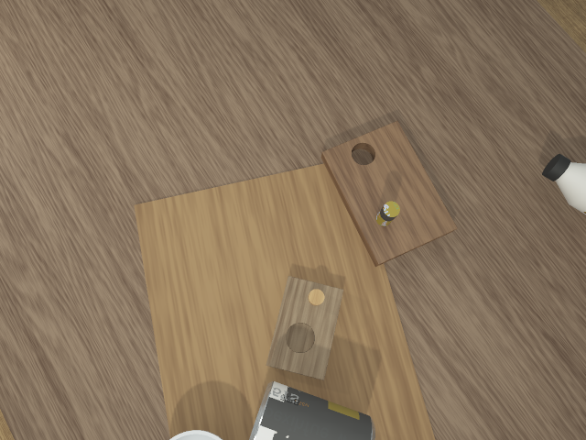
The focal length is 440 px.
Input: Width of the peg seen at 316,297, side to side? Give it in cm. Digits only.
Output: 1.7
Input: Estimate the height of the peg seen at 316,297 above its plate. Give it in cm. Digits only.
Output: 1.1
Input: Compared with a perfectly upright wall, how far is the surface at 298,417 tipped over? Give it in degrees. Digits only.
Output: 60
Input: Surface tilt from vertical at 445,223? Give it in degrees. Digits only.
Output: 90
